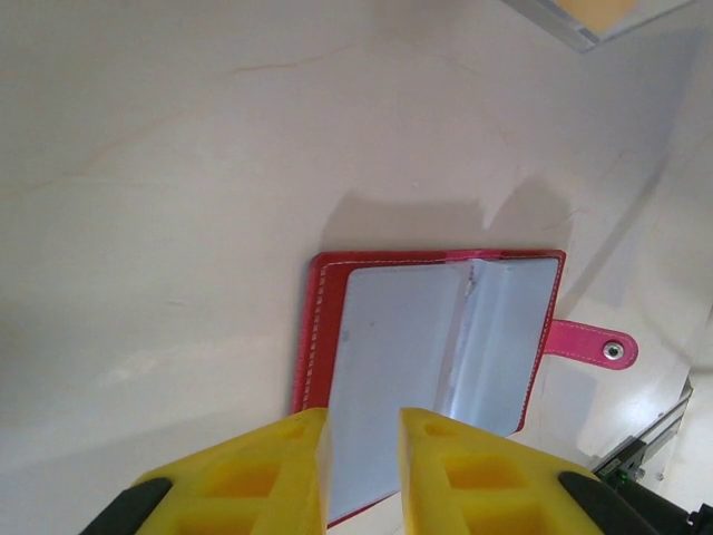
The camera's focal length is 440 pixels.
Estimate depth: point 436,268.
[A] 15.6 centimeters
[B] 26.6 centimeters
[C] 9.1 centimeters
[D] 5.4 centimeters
[A] 15.6 centimeters

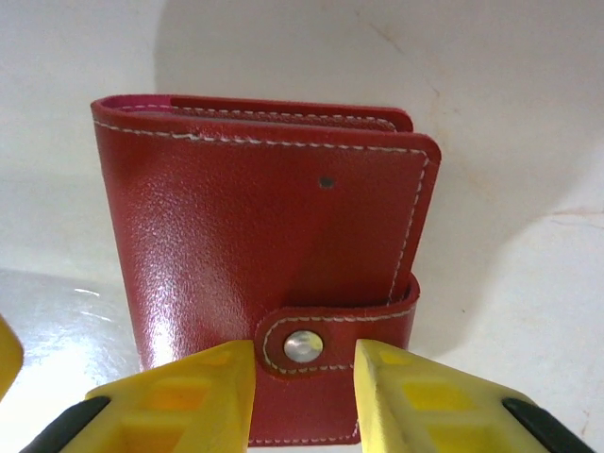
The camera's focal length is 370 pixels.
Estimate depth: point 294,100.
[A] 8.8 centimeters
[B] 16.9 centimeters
[A] 8.8 centimeters

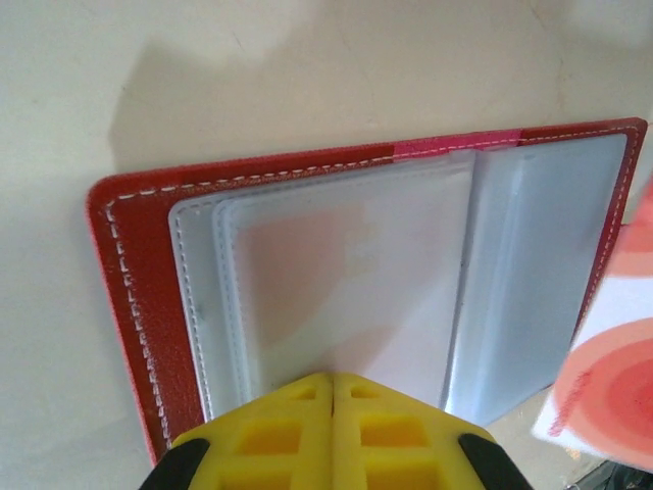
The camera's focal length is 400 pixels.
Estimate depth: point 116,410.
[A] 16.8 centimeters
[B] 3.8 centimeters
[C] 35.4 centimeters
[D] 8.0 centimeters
[D] 8.0 centimeters

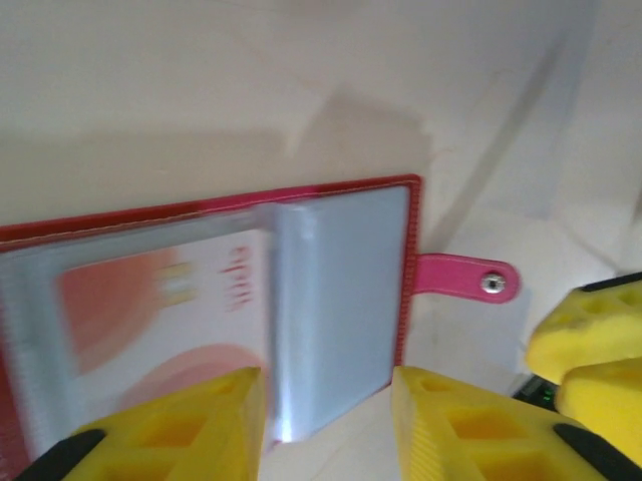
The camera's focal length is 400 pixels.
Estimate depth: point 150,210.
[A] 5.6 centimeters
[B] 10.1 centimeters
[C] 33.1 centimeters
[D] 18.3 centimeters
[B] 10.1 centimeters

